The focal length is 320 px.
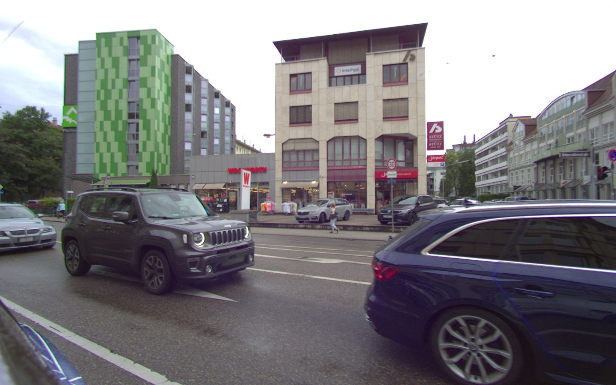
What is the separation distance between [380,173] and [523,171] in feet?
141

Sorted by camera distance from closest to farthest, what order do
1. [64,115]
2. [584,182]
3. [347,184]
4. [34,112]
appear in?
[347,184]
[584,182]
[64,115]
[34,112]

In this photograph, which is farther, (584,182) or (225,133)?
(225,133)

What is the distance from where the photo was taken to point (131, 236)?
528 centimetres

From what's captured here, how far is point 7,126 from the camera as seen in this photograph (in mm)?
62810

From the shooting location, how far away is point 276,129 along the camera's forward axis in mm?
30269

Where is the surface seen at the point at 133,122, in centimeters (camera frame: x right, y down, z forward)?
(-2139, -842, 4038)

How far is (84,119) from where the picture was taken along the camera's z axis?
41.3 m

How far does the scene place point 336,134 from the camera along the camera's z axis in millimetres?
28945

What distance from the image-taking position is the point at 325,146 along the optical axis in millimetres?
29114

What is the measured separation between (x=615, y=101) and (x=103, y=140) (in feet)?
192

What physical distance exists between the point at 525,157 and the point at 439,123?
38367mm

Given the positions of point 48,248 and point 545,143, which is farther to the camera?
point 545,143

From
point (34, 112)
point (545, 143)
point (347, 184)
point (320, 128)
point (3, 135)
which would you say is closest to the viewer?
point (320, 128)

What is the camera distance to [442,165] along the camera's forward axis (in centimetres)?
2693

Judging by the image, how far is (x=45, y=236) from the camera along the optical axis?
9296mm

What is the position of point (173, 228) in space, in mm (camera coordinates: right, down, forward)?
(-1934, 543, 4776)

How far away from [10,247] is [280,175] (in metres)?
22.4

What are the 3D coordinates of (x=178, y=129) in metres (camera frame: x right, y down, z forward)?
(-17.16, -8.31, 43.91)

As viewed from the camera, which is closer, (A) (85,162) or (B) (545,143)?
(A) (85,162)

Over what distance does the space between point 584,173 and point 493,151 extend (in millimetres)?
34499

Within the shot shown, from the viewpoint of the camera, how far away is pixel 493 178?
235 ft

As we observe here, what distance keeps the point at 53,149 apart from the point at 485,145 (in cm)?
9288
